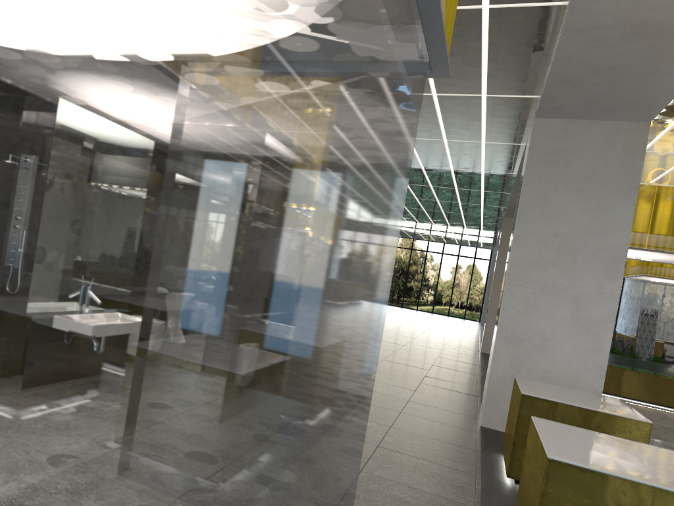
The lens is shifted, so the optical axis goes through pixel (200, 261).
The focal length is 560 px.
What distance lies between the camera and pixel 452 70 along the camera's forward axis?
951 centimetres

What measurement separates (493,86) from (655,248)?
911cm

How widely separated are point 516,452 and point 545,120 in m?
5.78

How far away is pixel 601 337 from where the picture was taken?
9.01m

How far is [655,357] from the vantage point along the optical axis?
15.8 m

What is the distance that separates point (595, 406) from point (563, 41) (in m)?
4.34

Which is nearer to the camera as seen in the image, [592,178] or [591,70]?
[591,70]

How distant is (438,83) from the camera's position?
10.2 meters

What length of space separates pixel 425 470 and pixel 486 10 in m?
5.98

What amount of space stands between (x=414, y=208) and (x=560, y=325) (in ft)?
64.1

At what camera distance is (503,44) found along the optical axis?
8207 millimetres

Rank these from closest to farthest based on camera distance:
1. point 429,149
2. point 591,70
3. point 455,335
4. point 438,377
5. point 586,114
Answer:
point 591,70
point 586,114
point 438,377
point 429,149
point 455,335

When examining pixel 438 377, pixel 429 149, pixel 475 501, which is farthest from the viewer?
pixel 429 149

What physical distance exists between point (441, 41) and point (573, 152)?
7.25 m

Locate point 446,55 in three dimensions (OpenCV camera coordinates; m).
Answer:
(1.72, -1.44, 3.92)

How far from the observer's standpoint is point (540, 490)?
4.23 meters

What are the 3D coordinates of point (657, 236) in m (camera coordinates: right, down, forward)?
(12.24, -0.66, 15.05)

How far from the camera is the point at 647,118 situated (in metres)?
8.72

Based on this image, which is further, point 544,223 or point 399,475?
point 544,223

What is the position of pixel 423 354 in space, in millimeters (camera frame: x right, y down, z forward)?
(7228, 3023, 18232)

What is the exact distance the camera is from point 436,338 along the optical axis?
973 inches

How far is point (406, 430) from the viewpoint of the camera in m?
8.62

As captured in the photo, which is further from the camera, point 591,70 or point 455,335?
point 455,335
